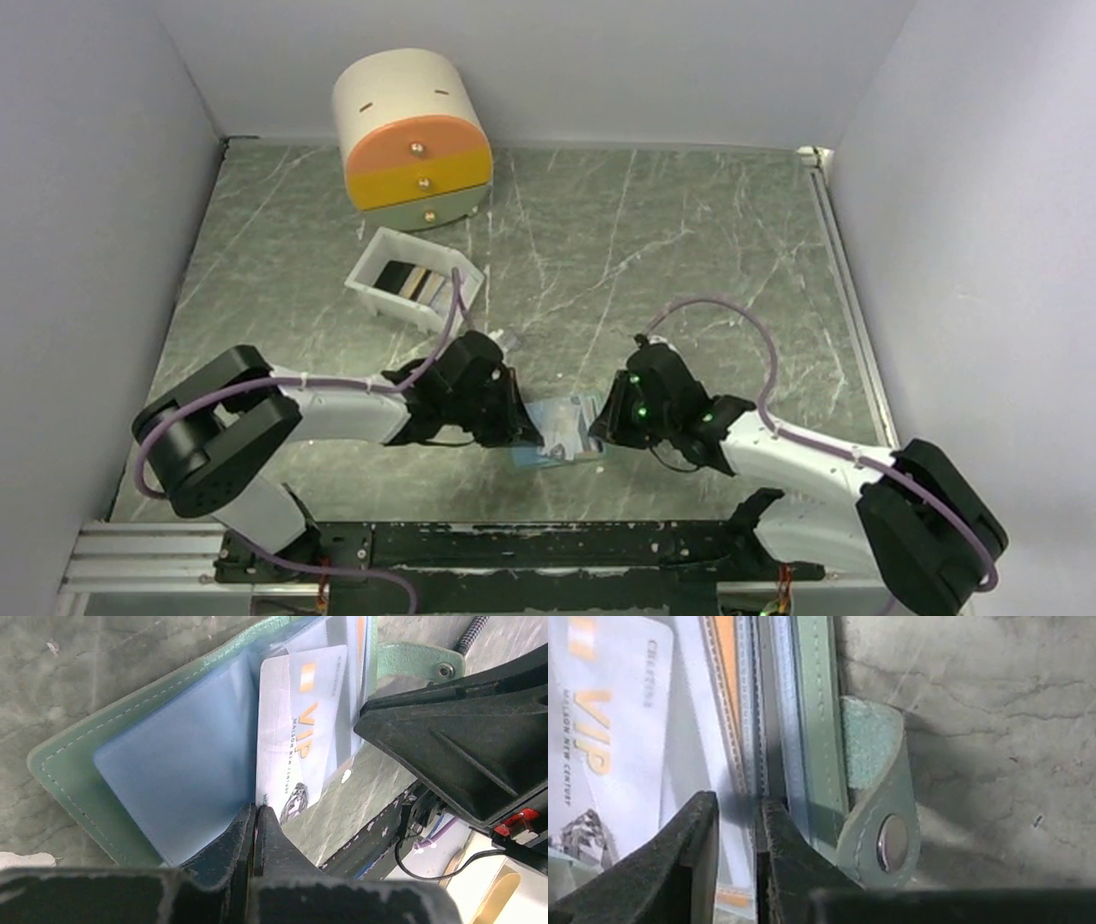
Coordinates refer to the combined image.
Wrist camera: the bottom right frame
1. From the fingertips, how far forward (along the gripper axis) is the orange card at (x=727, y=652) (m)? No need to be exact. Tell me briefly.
Estimated 0.02 metres.
